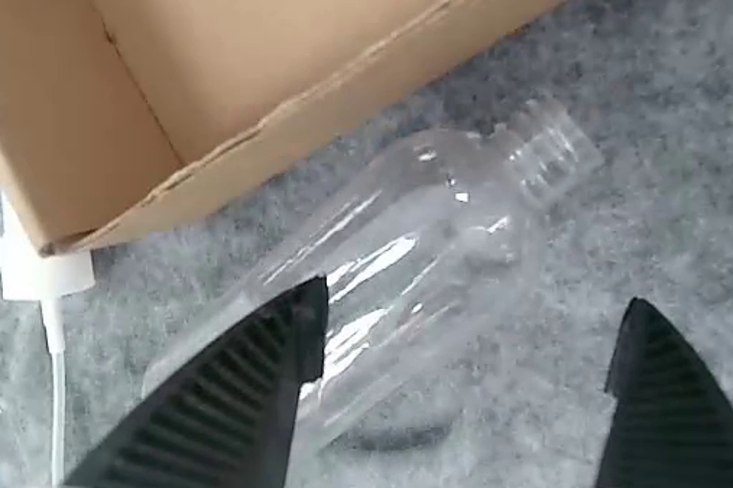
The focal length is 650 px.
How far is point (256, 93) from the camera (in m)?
0.167
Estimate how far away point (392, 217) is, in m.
0.157
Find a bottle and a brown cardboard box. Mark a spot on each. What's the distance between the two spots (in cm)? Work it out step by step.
Bottle: pixel (425, 247), depth ≈ 15.5 cm
Brown cardboard box: pixel (158, 23), depth ≈ 17.4 cm
Gap in the image plane ≈ 9.1 cm
Depth gap = 17.4 - 15.5 = 1.9 cm
Distance = √(gap in the image plane² + depth gap²) = √(9.1² + 1.9²) = 9.3 cm
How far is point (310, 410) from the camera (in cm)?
16.8
